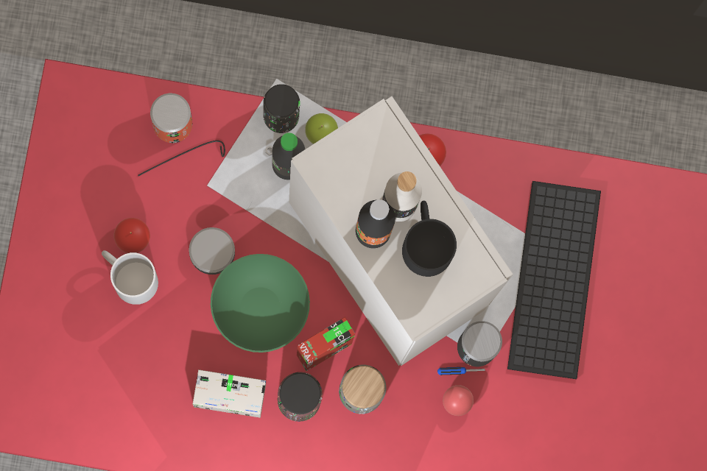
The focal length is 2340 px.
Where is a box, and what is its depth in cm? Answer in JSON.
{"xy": [229, 393], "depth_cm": 425.4}
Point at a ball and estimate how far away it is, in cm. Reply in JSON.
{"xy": [458, 400], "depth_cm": 428.7}
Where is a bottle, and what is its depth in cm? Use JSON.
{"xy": [375, 224], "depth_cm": 376.9}
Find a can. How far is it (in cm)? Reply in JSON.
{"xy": [479, 344], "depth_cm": 424.8}
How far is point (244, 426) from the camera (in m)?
4.322
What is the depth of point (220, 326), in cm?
429.8
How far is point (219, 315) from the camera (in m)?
4.315
